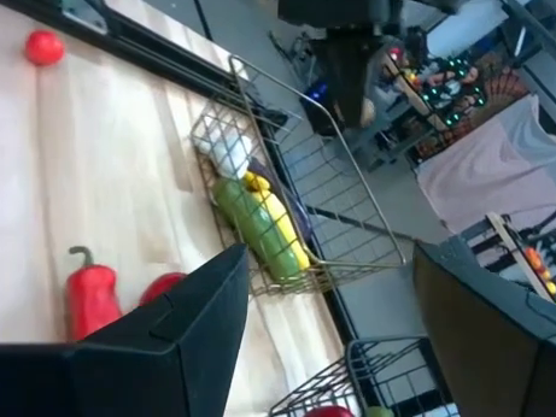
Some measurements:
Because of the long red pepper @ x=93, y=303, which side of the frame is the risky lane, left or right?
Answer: left
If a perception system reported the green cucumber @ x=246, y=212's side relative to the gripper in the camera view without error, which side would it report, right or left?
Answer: left
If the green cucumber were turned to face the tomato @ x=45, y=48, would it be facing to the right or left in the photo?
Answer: left
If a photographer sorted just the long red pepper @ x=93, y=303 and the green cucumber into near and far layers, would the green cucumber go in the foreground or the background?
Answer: the background
